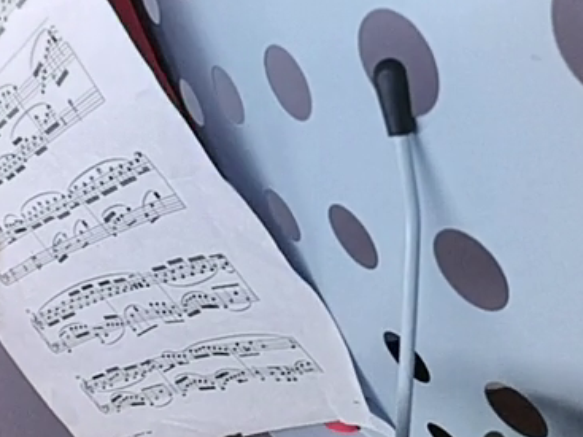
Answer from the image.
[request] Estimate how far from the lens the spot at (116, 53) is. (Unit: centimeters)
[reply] Around 17.2 centimeters.
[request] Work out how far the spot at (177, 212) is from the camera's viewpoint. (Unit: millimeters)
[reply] The spot at (177, 212) sits about 197 millimeters away.
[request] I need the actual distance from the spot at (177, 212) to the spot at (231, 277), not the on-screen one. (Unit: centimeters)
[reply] Somewhere around 3.2 centimeters.
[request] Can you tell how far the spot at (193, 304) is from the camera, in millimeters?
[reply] 219 millimeters.
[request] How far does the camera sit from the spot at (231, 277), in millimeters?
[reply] 203 millimeters.
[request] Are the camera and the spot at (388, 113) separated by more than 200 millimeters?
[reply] No.
